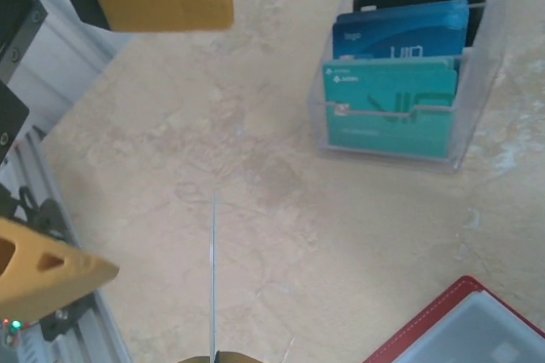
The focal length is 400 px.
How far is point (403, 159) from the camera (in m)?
0.289
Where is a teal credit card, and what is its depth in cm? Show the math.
Location: (388, 105)
Edges: (327, 107), (447, 107)
Span in pixels = 447 - 327 = 120 px
Real span ≈ 8.4 cm
Distance = focal length · real span / span in pixels = 400 · 8.4 / 120 = 28.0 cm
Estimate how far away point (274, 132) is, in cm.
37.1
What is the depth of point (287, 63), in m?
0.399
